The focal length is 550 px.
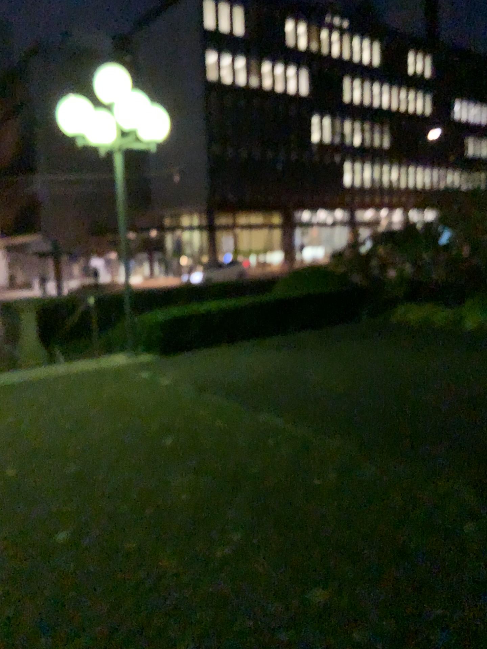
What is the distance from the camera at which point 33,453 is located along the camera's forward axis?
4387 millimetres

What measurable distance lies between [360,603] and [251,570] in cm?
54

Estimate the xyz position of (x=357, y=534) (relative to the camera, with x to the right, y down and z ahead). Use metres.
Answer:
(0.61, 1.16, 2.94)

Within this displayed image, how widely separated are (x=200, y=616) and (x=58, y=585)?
753 millimetres

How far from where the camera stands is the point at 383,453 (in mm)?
4066

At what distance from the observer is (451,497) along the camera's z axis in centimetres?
325

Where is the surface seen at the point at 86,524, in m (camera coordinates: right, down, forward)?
(-0.91, 1.20, 3.19)

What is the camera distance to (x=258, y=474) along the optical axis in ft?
12.5

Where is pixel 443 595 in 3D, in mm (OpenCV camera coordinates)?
(886, 1225, 2422)

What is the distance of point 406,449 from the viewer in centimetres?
414

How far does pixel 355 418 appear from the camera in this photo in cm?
490

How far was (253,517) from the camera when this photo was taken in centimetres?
318

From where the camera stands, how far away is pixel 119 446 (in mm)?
4488

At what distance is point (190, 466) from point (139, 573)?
1.31 meters

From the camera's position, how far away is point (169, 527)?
10.2 feet
